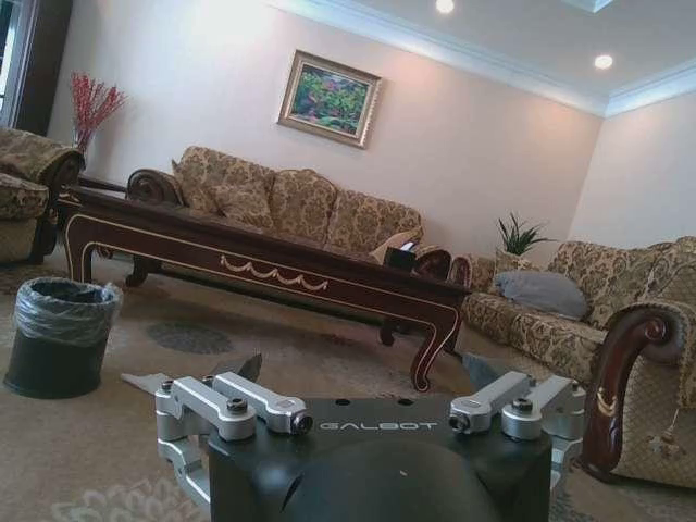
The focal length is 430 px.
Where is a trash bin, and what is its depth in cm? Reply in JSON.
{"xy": [63, 315], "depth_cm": 106.7}
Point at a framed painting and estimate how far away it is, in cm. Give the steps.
Pixel: (330, 100)
Edges: (287, 86), (373, 112)
Span in pixels = √((373 - 287)² + (112 - 86)²) = 90 px
Real span ≈ 77.4 cm
Distance from the camera = focal length · real span / span in pixels = 430 · 77.4 / 90 = 369.8 cm
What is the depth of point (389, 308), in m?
1.850
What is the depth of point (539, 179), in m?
4.036
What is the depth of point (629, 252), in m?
2.360
